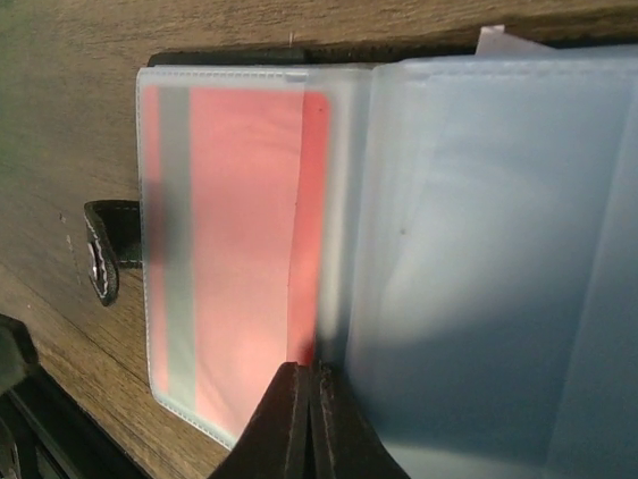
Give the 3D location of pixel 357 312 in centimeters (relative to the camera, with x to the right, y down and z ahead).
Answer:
(0.7, 1.3, 8.2)

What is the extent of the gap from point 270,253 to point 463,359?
42 mm

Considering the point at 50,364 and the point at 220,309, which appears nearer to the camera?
the point at 220,309

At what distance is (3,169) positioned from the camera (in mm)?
219

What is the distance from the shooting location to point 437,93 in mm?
65

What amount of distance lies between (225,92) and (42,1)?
12.3cm

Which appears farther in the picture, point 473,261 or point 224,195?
point 224,195

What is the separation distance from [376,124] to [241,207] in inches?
1.43

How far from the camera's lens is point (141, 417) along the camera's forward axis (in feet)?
0.542

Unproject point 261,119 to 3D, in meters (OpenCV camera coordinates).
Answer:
(-0.011, -0.024, 0.087)

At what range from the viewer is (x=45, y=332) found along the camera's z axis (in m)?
0.218

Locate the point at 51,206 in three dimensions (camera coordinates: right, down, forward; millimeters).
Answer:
(-116, -15, 186)

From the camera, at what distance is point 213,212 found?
0.100 meters

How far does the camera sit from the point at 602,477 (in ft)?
0.202

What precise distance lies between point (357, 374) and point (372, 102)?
49mm

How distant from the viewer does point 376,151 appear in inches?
2.90

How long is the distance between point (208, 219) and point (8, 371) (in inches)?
3.25

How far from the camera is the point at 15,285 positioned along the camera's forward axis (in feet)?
0.785

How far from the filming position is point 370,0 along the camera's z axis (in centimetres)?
7.7

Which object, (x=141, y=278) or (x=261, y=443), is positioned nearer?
(x=261, y=443)

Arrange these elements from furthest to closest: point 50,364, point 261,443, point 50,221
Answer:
1. point 50,364
2. point 50,221
3. point 261,443

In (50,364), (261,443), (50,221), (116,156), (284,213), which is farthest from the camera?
(50,364)

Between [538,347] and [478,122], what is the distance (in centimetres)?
3.3
